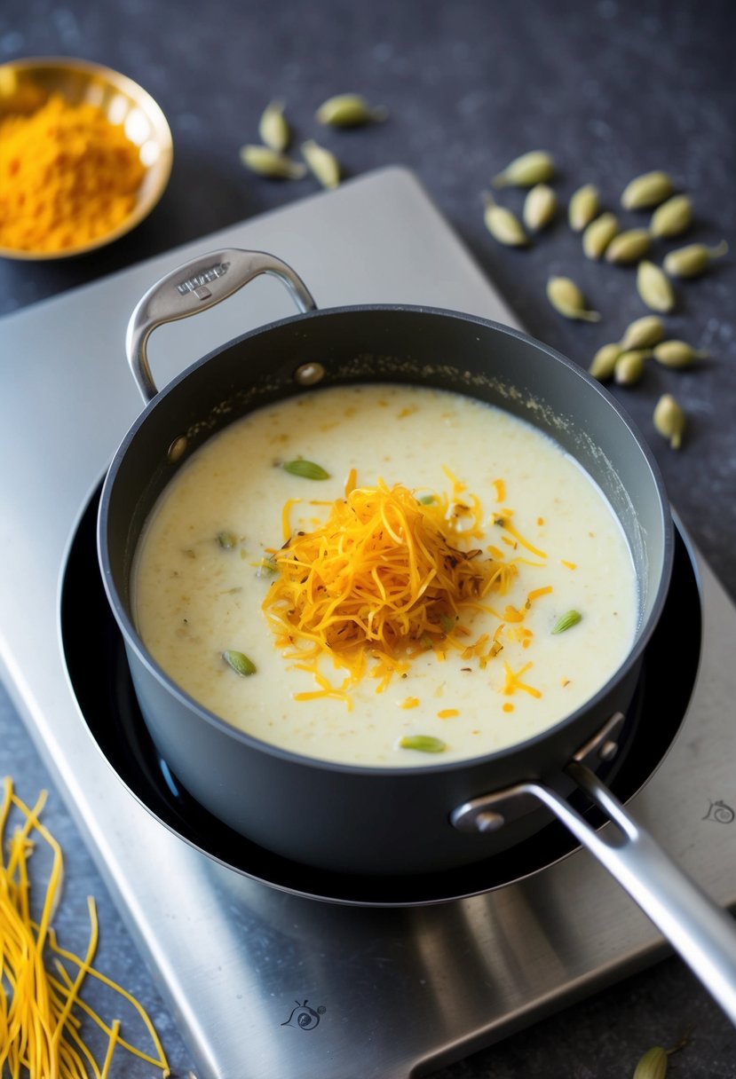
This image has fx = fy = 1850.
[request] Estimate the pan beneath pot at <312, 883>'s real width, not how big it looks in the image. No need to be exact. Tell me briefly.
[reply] The pan beneath pot at <312, 883>: about 191mm.
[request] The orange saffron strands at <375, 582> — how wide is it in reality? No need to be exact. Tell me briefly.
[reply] I'd put it at 80mm.
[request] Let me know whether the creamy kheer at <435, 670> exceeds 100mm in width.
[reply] yep
